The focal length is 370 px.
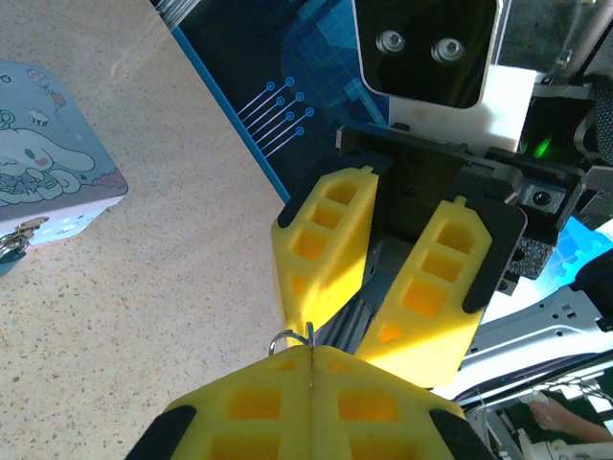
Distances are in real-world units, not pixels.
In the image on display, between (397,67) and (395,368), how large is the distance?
0.097 meters

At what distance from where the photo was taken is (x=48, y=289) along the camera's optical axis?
29.7 centimetres

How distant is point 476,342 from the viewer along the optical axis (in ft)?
1.390

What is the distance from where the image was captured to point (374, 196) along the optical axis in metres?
0.137

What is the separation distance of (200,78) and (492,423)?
1.278 meters

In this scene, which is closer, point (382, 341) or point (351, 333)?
point (382, 341)

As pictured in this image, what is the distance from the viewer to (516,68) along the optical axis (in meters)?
0.111

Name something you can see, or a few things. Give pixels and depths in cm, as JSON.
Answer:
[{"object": "tin", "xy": [48, 183], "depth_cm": 25.9}, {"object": "small golden latch", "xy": [22, 233], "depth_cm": 24.8}]

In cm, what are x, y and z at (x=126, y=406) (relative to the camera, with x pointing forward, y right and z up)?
(29.9, -14.5, -14.3)

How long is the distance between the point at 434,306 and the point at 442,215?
0.098 feet

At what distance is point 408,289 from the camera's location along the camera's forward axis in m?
0.110

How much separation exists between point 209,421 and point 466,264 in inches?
3.27

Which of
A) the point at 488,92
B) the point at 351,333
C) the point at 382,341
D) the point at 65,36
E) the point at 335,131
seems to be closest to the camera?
the point at 382,341

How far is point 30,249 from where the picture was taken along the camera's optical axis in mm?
301

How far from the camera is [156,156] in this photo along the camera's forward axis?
1.623 feet

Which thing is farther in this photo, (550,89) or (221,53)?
(221,53)

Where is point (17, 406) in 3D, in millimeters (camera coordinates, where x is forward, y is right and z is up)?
(244, -190, -117)

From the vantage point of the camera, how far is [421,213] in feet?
0.513
